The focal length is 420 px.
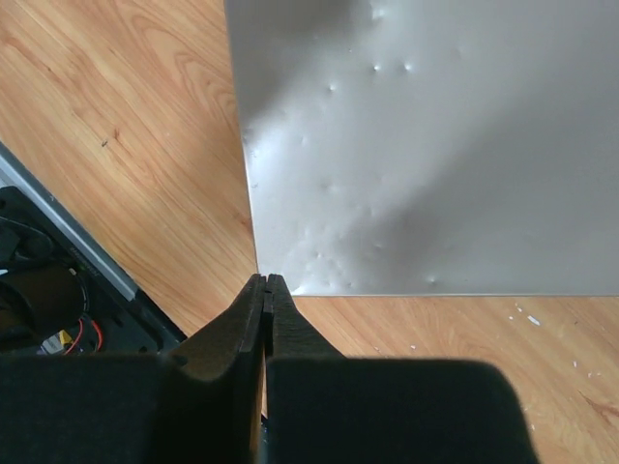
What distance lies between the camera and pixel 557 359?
27.8 centimetres

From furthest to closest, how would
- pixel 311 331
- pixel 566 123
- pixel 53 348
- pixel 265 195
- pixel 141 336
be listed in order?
pixel 53 348 > pixel 141 336 > pixel 265 195 > pixel 566 123 > pixel 311 331

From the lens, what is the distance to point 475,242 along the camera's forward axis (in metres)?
0.20

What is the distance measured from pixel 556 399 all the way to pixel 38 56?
456mm

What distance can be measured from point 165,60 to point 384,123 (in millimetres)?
181

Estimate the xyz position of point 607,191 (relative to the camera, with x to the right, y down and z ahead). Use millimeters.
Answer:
(126, -17, 183)

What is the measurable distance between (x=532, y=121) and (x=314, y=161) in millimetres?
97

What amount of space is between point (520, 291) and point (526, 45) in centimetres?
10.8

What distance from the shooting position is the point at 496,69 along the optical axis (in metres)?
0.18

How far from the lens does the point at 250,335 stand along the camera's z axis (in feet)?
0.29

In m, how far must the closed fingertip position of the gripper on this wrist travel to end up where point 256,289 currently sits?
0.02

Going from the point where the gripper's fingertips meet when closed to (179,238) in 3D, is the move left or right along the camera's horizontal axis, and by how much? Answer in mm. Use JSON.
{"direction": "left", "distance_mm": 88}

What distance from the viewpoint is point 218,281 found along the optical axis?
32.6 centimetres

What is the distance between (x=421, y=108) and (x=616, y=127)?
3.07 inches

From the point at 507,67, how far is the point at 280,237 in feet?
0.43

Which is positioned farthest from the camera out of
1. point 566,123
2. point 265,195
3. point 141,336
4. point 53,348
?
point 53,348

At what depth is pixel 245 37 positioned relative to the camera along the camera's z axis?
7.97 inches

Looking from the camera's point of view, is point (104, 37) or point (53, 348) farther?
point (53, 348)

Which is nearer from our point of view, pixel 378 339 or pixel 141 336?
pixel 378 339

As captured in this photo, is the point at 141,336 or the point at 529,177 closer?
the point at 529,177

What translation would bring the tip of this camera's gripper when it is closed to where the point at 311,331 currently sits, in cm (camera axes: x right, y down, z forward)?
(1.6, 0.3, -5.5)

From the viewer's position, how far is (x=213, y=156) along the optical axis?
0.985ft

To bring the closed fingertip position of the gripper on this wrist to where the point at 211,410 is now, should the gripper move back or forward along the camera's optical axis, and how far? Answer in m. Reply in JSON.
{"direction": "back", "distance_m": 0.102}

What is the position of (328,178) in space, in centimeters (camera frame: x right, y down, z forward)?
(0.9, -2.7, 20.9)

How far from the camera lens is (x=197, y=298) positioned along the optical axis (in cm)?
33.5

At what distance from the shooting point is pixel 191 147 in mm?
303

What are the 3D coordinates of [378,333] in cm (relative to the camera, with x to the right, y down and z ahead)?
(4.9, 7.3, 30.4)
